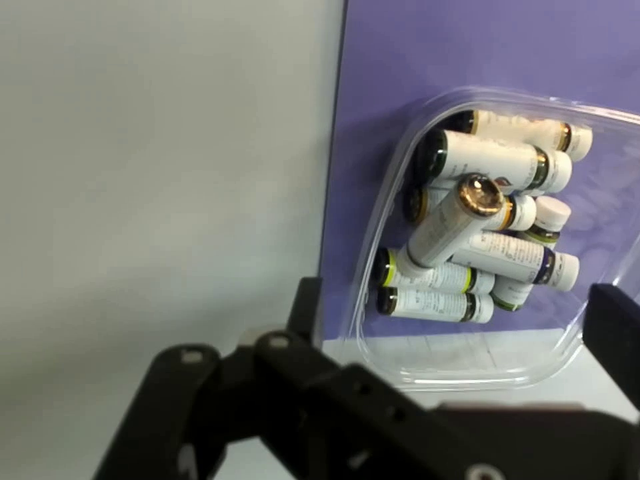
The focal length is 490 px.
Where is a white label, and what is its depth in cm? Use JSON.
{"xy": [500, 254], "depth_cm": 28.5}
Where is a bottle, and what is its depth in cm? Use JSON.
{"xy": [403, 302], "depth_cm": 30.3}
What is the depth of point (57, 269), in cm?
27.6
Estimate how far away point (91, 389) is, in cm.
33.1
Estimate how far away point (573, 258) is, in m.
0.292
